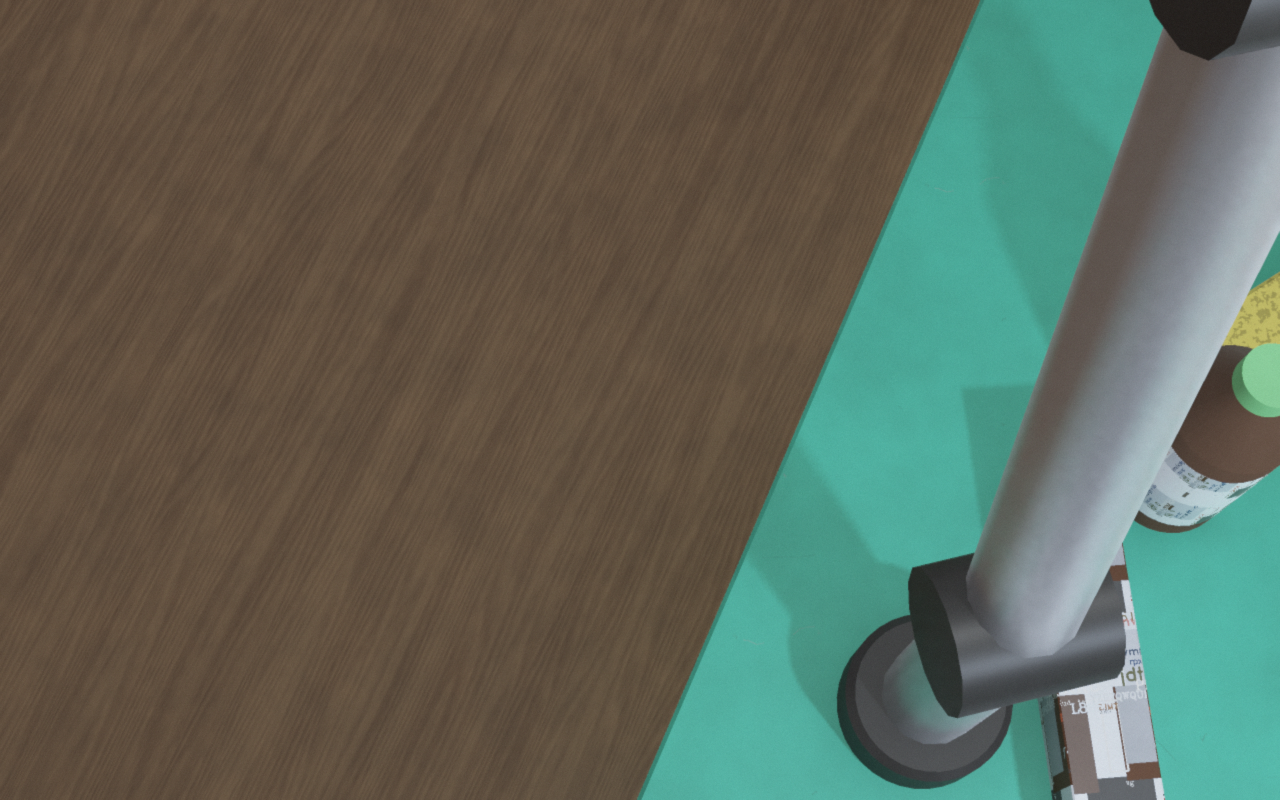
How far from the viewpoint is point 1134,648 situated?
0.937 m

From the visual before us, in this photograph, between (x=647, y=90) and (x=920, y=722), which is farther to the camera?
(x=647, y=90)

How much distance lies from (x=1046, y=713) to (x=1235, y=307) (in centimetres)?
44.7

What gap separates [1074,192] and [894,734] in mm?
320

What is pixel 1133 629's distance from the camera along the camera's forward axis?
94.0cm

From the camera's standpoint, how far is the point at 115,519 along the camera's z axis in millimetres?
1838

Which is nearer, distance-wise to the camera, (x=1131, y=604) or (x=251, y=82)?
(x=1131, y=604)

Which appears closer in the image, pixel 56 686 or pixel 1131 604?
pixel 1131 604

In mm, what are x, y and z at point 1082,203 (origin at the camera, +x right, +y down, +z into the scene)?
(236, -105, 1050)

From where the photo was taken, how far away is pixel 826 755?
0.949m

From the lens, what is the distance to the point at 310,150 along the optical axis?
6.457 ft

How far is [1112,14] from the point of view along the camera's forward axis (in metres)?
1.088

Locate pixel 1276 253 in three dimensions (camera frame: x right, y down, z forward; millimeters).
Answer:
(339, -78, 1047)

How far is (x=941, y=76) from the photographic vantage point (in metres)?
2.037

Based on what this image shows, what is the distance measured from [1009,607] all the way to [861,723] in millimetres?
224

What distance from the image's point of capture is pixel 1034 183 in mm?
1052

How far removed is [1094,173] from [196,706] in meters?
1.056

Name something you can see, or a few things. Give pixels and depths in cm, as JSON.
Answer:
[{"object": "bottle", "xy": [1219, 441], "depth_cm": 88.5}]
